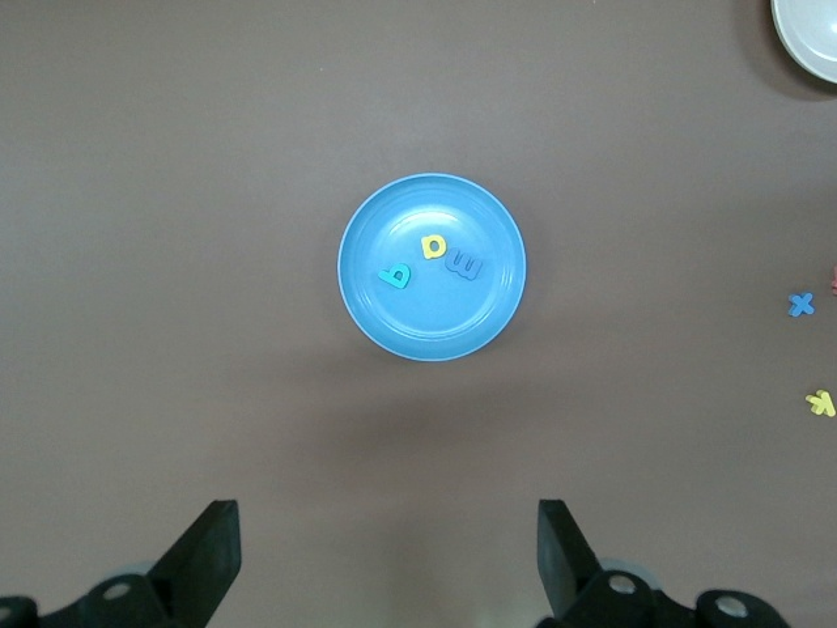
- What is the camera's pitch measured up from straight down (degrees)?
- 9 deg
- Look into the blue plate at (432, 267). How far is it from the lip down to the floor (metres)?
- 0.018 m
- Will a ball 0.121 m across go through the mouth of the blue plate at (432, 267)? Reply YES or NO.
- YES
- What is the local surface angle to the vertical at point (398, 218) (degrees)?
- 81 deg
